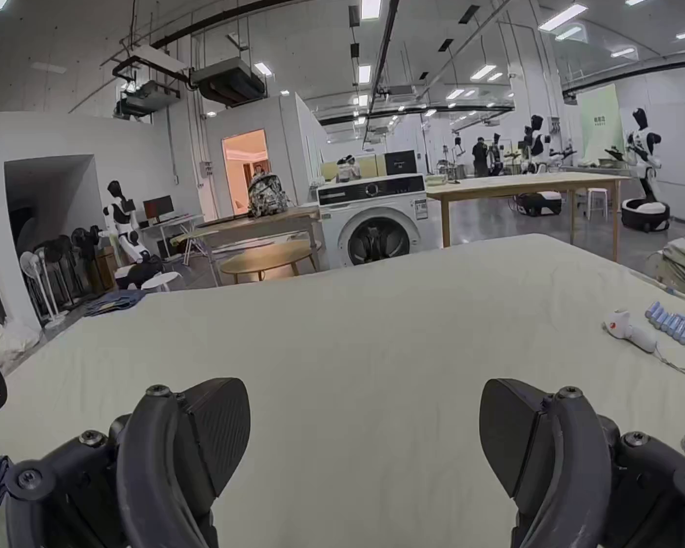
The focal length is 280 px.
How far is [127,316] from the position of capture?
2.781 ft

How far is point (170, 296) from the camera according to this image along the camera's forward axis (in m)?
1.026

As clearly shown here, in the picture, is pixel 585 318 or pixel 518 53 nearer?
pixel 585 318

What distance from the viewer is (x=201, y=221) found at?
18.483 feet

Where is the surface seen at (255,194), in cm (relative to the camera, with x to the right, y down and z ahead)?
(-56.5, -49.9, 167.5)

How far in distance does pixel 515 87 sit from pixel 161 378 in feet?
25.432

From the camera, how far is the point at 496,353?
42.3 cm

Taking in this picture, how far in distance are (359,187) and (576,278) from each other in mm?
1104

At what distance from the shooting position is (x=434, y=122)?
7.138 meters

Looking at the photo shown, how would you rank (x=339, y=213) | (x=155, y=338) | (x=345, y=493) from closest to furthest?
(x=345, y=493) < (x=155, y=338) < (x=339, y=213)

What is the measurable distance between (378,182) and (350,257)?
446mm

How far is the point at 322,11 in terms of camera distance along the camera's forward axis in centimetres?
467.8

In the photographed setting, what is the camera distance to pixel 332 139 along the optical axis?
7.872m

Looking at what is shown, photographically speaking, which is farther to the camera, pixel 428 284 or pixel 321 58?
pixel 321 58

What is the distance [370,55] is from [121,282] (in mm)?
9046

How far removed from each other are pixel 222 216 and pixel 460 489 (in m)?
7.085

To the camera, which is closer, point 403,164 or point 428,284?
point 428,284

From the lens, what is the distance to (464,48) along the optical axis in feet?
17.447

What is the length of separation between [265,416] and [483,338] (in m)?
0.408

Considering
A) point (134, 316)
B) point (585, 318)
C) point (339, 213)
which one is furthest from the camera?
point (339, 213)

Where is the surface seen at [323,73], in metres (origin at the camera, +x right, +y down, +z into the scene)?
(-0.699, -6.286, 7.218)

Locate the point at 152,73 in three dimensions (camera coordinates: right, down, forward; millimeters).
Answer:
(-3972, -3912, 3740)

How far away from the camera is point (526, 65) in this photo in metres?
4.125
